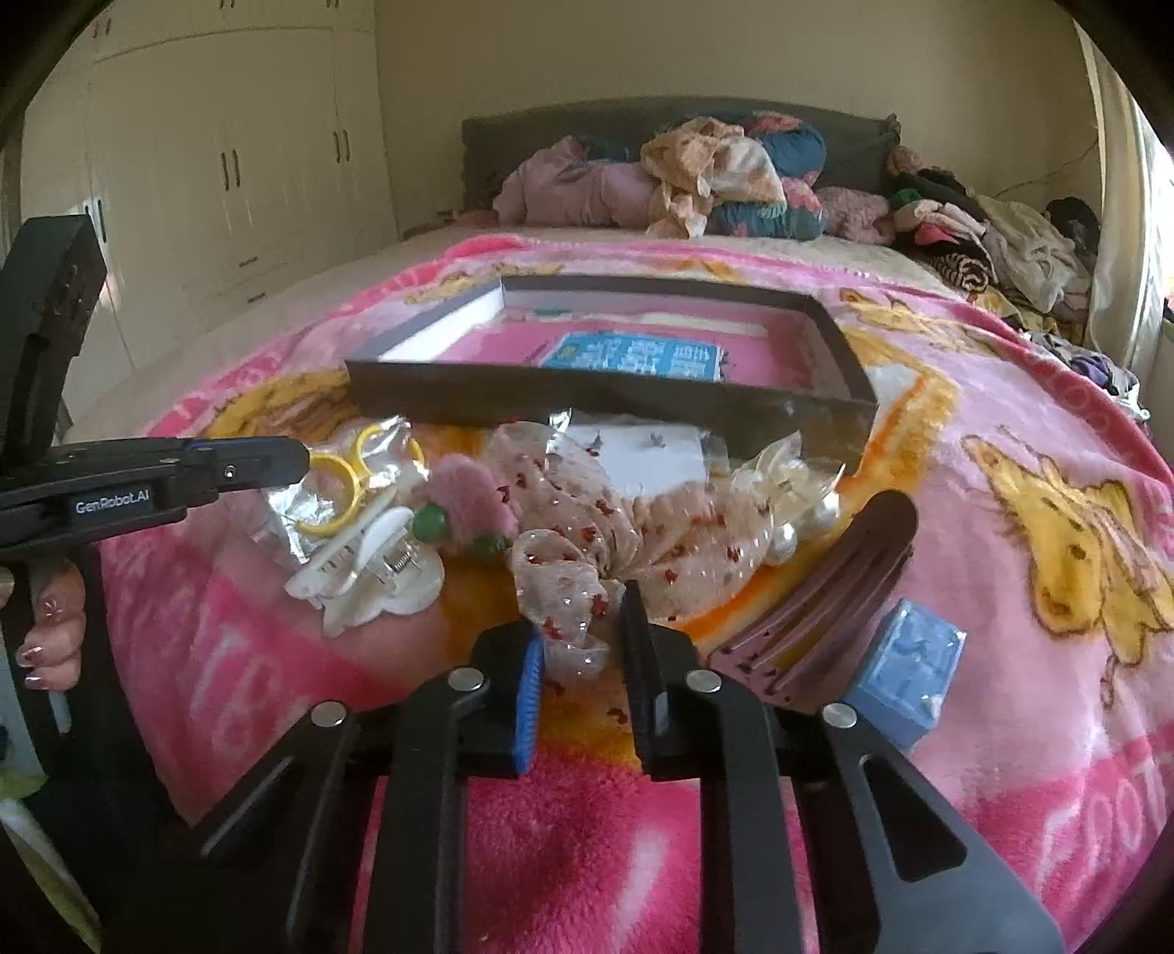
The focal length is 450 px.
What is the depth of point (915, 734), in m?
0.084
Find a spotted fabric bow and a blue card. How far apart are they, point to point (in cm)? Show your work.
Spotted fabric bow: at (588, 551), depth ≈ 12.9 cm
Blue card: at (632, 357), depth ≈ 30.4 cm
Offset across the image ≈ 11.1 cm
Depth offset = 30.4 - 12.9 = 17.5 cm
Straight-line distance = √(offset across the image² + depth offset²) = √(11.1² + 17.5²) = 20.7 cm
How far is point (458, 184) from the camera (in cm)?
220.6
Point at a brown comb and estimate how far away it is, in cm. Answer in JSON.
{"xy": [830, 588], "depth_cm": 13.9}
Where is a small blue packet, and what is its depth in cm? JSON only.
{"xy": [907, 672], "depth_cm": 9.6}
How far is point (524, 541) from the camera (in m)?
0.126
